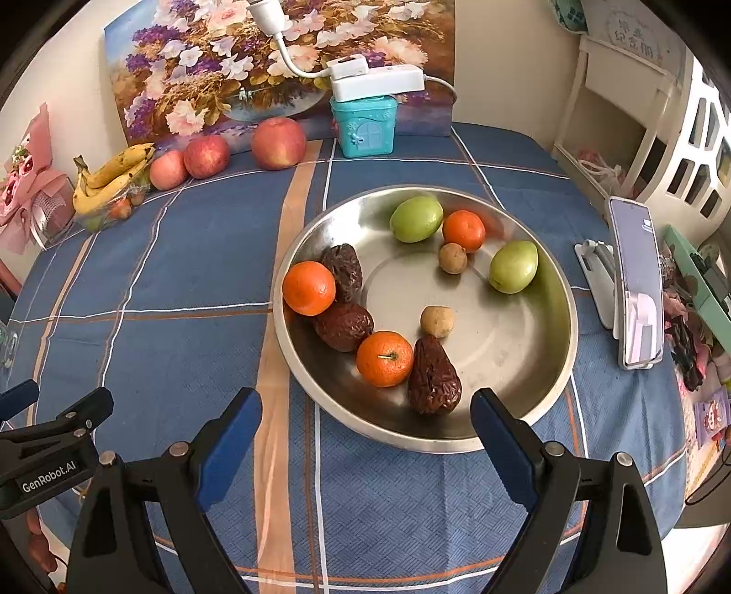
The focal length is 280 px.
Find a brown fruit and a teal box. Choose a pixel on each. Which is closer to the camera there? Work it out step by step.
Brown fruit: at (343, 326), depth: about 18.3 cm
Teal box: at (366, 122), depth: about 29.3 cm
Depths: 18.3 < 29.3
Answer: brown fruit
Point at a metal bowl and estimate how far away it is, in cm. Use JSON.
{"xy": [514, 345], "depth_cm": 19.7}
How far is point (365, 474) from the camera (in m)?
0.16
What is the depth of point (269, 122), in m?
0.29
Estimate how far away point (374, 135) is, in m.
0.31
